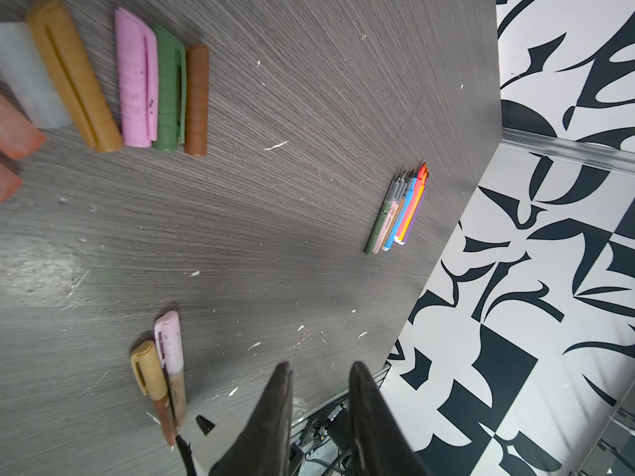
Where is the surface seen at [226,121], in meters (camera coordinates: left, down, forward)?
(0.063, -0.076, 0.182)

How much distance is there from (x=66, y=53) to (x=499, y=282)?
87.0 cm

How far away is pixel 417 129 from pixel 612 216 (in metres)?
0.60

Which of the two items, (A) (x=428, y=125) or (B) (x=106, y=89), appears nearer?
(B) (x=106, y=89)

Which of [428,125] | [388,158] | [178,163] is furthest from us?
[428,125]

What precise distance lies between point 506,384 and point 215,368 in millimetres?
740

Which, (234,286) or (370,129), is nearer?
(234,286)

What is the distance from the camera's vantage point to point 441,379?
2.509 ft

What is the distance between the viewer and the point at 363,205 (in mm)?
353

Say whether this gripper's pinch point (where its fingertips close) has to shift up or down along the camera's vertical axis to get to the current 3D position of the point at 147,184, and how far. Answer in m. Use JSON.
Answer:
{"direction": "up", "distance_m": 0.079}

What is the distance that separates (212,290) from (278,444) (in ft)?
0.60

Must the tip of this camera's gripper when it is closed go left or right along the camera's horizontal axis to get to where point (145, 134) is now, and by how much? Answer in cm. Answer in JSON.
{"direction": "left", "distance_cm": 9.3}

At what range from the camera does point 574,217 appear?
0.65 metres

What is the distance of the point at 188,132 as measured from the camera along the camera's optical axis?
159mm

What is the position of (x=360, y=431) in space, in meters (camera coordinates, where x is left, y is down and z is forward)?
(-0.012, 0.051, 0.076)

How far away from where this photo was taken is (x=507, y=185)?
0.74 meters

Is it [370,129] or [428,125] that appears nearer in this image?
[370,129]

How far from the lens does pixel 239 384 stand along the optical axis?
322mm

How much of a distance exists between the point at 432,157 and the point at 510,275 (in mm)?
462

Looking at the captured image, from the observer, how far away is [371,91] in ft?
0.89

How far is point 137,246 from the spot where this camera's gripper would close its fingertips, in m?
0.15

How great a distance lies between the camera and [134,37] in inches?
4.86

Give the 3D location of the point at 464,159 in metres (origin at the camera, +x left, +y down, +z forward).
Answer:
(-0.315, -0.158, 0.565)

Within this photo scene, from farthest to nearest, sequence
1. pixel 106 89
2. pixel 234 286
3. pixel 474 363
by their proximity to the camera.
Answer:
pixel 474 363 > pixel 234 286 > pixel 106 89

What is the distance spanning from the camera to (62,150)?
0.13 m

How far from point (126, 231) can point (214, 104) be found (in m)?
0.10

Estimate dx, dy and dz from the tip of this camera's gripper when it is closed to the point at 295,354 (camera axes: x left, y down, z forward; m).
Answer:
(0.031, 0.110, 0.293)
